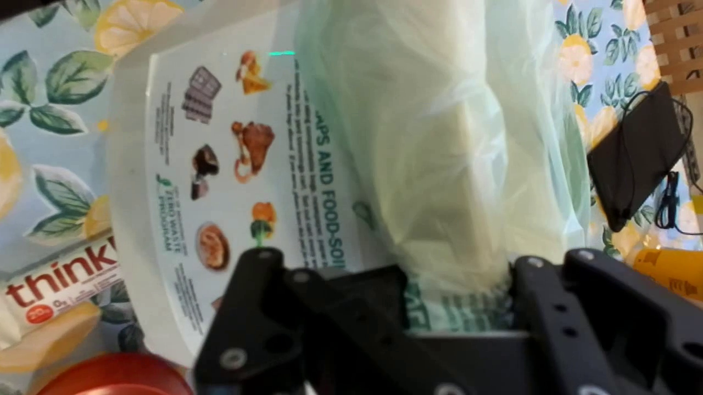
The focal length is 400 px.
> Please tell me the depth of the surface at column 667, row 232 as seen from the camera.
about 0.728 m
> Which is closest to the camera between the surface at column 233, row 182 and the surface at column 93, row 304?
the surface at column 233, row 182
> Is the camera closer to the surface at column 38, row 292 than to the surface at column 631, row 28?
yes
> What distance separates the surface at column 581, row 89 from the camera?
about 0.606 m
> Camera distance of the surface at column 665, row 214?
about 0.722 m
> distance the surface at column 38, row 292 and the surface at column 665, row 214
about 0.895 m
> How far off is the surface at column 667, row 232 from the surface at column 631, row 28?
about 0.365 m
